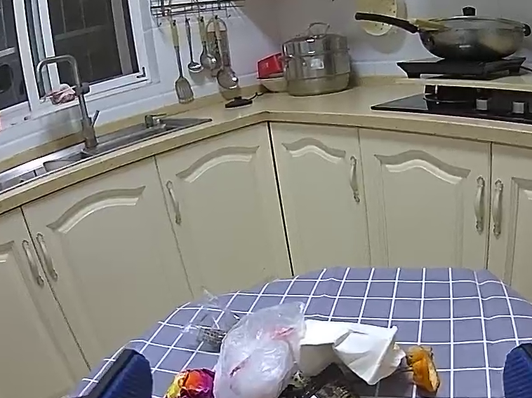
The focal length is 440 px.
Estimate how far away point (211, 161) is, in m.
1.35
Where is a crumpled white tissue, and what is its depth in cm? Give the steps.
Pixel: (352, 345)
Endpoints: (300, 344), (402, 359)
Apparent size = √((402 - 300)² + (359 - 344)²) = 103 px
True size ≈ 8.8 cm
Depth = focal length · true size / apparent size = 440 · 8.8 / 103 = 37.6 cm
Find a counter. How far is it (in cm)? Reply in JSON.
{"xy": [307, 109], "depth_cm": 138.7}
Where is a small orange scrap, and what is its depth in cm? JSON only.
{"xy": [424, 367], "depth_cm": 35.2}
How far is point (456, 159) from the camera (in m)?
1.01
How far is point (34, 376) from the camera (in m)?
1.04
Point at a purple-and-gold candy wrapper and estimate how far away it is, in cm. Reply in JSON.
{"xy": [194, 382], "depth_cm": 36.1}
